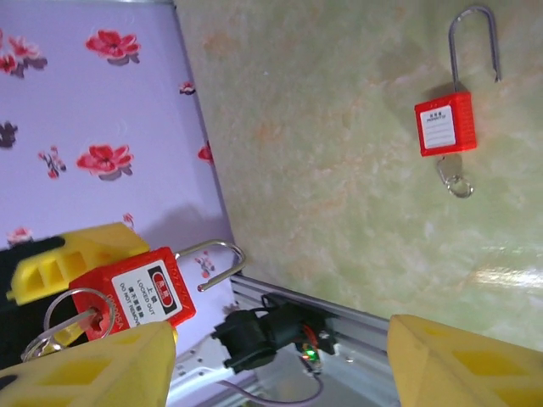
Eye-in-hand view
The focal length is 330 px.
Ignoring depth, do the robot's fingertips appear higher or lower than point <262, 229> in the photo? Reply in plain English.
In the photo, the robot's fingertips appear lower than point <262, 229>.

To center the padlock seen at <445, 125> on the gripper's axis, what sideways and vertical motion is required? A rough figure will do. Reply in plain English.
The alignment correction needed for the padlock seen at <445, 125> in gripper coordinates is 13 cm to the right and 2 cm up.

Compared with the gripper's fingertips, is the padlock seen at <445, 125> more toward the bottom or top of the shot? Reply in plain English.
The padlock seen at <445, 125> is nearer the top of the shot than the gripper's fingertips.

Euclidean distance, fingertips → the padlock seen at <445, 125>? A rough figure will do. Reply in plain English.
Straight-line range from the fingertips to the padlock seen at <445, 125>: 24 cm.

